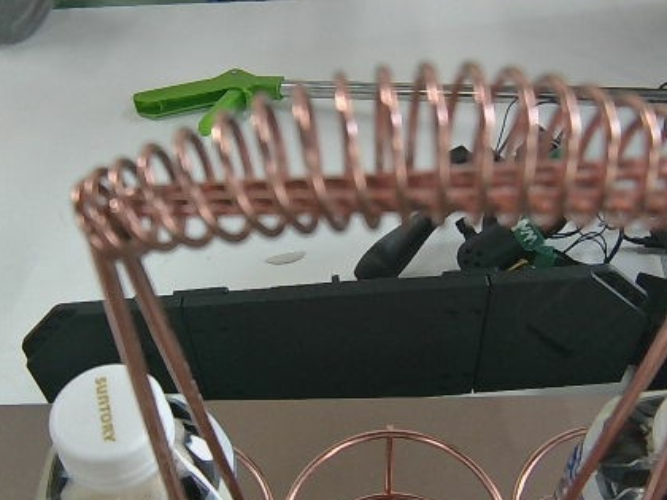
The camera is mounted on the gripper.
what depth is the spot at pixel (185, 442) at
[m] 0.224 metres
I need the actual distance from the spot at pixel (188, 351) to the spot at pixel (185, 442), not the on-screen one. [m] 0.250 metres
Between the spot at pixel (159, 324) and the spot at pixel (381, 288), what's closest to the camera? the spot at pixel (159, 324)
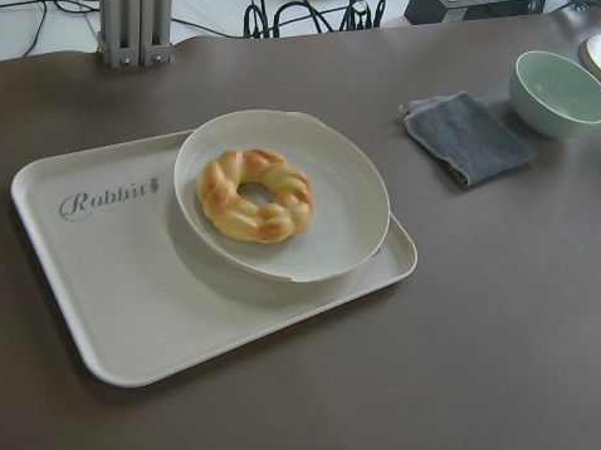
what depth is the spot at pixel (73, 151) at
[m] 0.589 metres
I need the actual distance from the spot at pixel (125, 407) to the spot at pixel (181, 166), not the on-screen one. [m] 0.218 metres
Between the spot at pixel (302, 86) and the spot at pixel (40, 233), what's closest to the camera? the spot at pixel (40, 233)
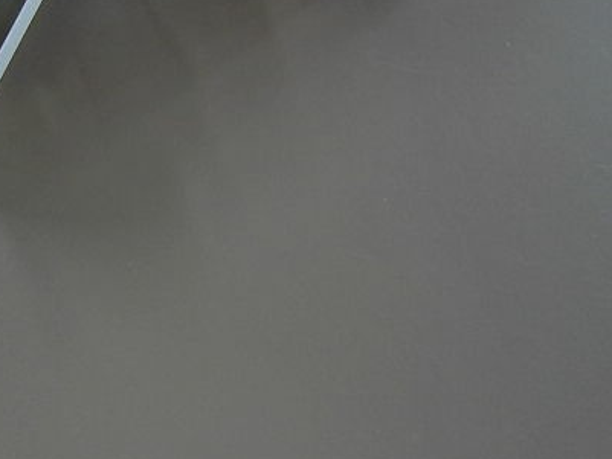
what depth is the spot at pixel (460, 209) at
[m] 0.450 metres
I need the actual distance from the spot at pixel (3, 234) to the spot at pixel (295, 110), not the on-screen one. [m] 0.207 metres
